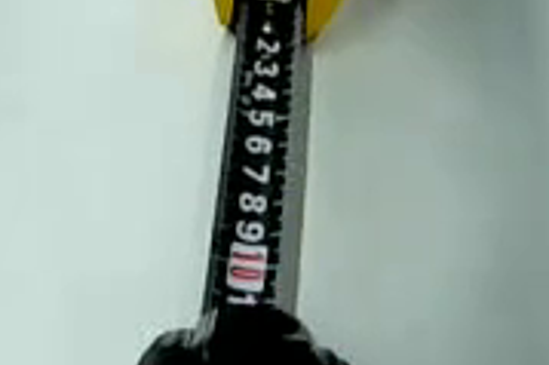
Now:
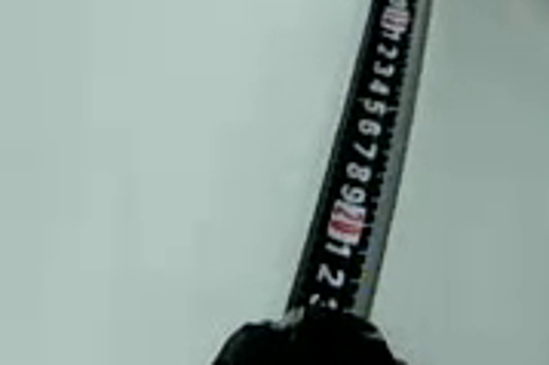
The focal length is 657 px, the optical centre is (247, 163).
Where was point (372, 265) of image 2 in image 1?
[293, 232]
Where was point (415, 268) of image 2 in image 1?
[340, 226]
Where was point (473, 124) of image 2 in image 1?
[381, 62]
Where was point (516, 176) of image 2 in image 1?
[434, 110]
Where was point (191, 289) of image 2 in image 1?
[111, 290]
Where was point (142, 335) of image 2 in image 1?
[70, 347]
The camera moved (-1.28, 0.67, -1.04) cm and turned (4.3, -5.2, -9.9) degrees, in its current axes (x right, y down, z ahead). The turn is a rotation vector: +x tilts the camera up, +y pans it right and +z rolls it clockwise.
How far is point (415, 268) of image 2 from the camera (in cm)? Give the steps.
Match in image 1: (340, 226)
Lens distortion: too large to triangulate
Depth by eye: about 20.9 cm
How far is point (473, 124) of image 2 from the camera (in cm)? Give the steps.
Match in image 1: (381, 62)
Lens distortion: too large to triangulate
Depth by eye: about 24.6 cm
